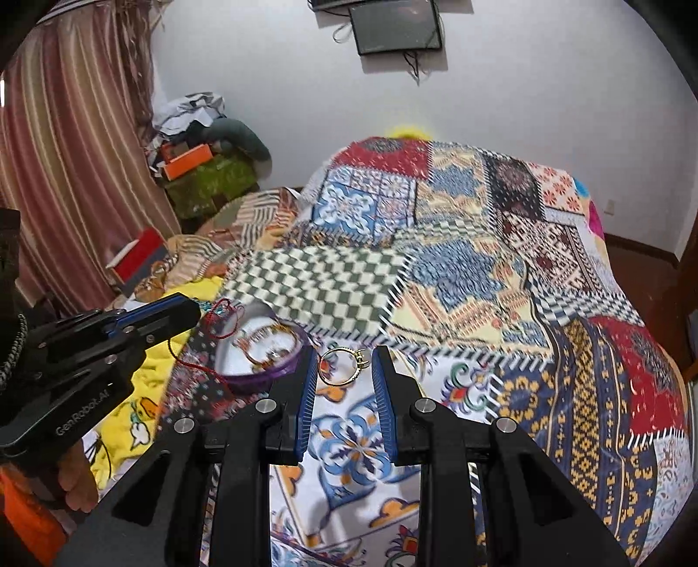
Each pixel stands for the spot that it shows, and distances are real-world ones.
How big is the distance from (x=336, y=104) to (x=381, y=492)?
1510 mm

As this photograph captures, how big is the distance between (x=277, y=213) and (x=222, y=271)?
34.2 cm

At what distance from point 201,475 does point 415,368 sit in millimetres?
192

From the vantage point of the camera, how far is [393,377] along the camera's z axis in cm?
9.4

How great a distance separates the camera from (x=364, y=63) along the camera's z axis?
3.166 ft

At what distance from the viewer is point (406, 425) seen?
2.83 inches

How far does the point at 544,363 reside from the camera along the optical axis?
18.4 cm

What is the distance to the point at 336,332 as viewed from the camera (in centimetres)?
27.7

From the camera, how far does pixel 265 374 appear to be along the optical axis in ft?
0.758

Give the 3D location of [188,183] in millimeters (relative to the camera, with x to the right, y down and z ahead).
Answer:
(-857, -594, 1268)

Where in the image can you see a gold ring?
[343,365]

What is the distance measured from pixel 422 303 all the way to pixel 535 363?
0.427 ft

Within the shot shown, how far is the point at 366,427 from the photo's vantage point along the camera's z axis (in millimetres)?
207

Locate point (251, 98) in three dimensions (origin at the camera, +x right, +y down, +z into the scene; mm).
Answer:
(-529, -1125, 1241)

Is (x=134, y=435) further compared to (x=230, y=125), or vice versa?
(x=230, y=125)

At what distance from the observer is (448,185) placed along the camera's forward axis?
55.1 cm

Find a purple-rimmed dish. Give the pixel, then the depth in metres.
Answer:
(262,349), 0.260 metres

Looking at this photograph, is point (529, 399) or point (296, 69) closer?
point (529, 399)

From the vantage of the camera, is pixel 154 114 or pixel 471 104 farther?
pixel 154 114
